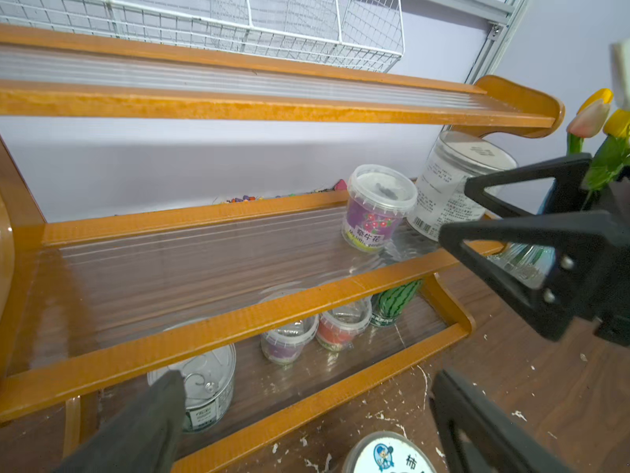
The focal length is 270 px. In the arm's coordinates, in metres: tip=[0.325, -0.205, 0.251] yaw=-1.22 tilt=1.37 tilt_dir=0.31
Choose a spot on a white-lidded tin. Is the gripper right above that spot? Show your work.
White-lidded tin: at (464, 156)
Going straight down, the gripper lands at: (279, 453)
Gap right in the picture ≈ 0.158 m
Gap up in the picture ≈ 0.206 m
Picture right, in the arm's axes = (cos(yaw), sin(yaw)) = (cos(-1.22), sin(-1.22)) = (0.344, -0.939)
Picture up, in the arm's axes = (-sin(yaw), cos(yaw)) = (0.939, 0.344)
Move = gap right × picture right + gap up × picture up = 0.158 × (0.344, -0.939) + 0.206 × (0.939, 0.344) = (0.248, -0.077) m
Goal = tip + move = (0.325, -0.205) + (0.248, -0.077) = (0.573, -0.282) m
Distance to move = √(0.248² + (-0.077)²) = 0.260 m
Lined up (within 0.02 m)? 0.260 ≥ 0.02, so no
